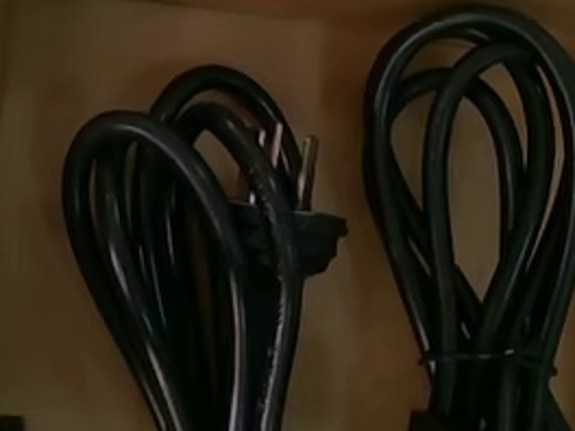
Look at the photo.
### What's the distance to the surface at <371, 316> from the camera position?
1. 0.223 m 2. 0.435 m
1

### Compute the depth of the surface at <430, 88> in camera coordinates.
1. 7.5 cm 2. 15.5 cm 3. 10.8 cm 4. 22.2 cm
4

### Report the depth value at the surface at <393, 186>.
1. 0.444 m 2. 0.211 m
2

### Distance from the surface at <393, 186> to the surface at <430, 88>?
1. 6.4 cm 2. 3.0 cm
2

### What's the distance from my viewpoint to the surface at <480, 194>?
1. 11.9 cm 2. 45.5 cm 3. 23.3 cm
3

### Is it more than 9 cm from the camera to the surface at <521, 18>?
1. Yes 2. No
1

